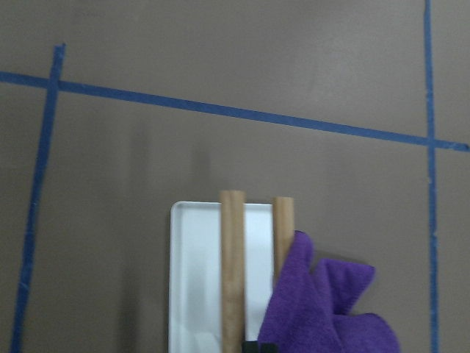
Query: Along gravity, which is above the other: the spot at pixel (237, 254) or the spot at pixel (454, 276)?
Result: the spot at pixel (237, 254)
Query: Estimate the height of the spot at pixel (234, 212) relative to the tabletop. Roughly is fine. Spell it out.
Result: one hundred twenty-eight millimetres
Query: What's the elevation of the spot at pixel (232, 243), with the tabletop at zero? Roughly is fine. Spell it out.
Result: one hundred twenty-nine millimetres
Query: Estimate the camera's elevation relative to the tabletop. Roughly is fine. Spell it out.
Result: three hundred twenty-six millimetres
